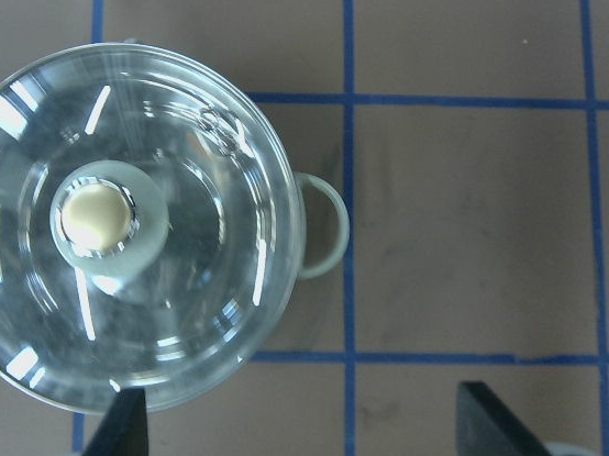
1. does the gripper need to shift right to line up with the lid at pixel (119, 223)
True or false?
false
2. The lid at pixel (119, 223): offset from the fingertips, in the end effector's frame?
9.3 centimetres left, then 3.7 centimetres up, then 13.5 centimetres forward
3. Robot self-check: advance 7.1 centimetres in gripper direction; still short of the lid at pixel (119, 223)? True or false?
true
